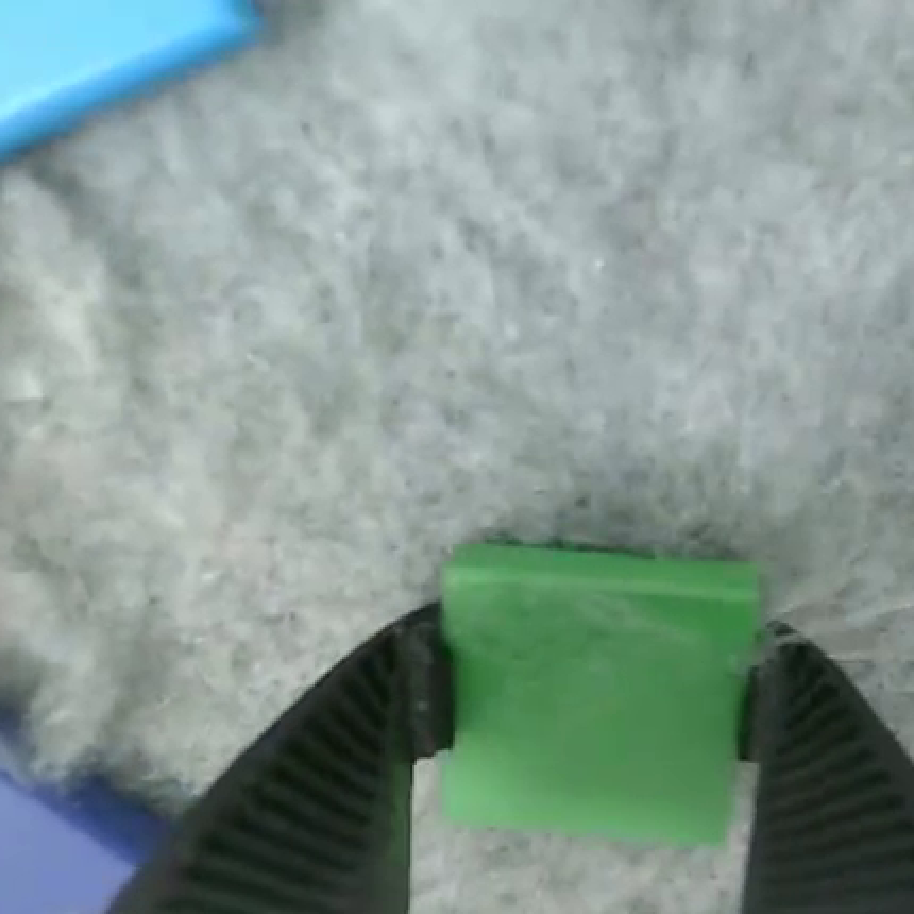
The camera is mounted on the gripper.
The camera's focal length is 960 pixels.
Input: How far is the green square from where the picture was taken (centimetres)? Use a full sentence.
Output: Judging by eye, the green square is 10.8 centimetres from the camera.
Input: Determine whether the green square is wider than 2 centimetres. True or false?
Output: true
